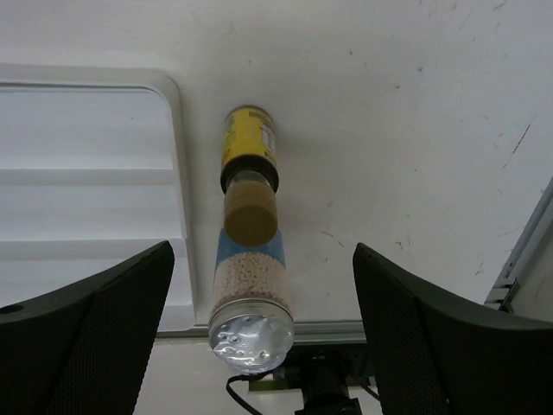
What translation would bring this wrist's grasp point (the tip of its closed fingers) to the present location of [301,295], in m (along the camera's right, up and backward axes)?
(0.037, -0.085, -0.268)

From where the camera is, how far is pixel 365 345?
1.561 ft

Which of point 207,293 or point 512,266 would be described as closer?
point 207,293

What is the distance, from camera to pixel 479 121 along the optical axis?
31.0cm

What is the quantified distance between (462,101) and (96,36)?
307mm

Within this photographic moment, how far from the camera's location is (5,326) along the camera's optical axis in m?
0.059

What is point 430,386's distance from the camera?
0.243 ft

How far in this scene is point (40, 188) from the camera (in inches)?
12.09

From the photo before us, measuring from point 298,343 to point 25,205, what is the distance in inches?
14.22

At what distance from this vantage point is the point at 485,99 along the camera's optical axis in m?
0.300

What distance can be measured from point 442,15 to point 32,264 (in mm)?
451

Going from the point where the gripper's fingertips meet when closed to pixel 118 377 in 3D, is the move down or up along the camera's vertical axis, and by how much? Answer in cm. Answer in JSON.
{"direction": "down", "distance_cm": 3.2}

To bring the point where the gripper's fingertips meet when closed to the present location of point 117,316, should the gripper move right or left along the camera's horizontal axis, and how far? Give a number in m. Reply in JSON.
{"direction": "left", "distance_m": 0.040}

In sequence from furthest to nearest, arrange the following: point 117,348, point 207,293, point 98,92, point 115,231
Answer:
point 207,293
point 115,231
point 98,92
point 117,348

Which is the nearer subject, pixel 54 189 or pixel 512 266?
pixel 54 189

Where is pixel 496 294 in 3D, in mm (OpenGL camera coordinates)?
(306, -114, -467)

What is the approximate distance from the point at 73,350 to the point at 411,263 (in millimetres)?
386

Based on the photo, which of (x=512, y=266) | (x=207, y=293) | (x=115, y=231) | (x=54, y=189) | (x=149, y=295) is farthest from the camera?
(x=512, y=266)

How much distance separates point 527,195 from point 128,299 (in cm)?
40.8

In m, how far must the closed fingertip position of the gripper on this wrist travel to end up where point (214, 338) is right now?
0.104

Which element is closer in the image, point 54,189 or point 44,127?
point 44,127

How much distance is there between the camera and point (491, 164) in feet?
1.103

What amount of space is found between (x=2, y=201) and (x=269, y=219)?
28.9 centimetres

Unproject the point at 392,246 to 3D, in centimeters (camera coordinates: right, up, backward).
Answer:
(13.2, -3.9, -38.6)

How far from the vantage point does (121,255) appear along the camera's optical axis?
13.99 inches

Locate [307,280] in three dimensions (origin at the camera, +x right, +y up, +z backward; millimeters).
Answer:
(36, -81, -404)

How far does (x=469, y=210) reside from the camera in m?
0.365
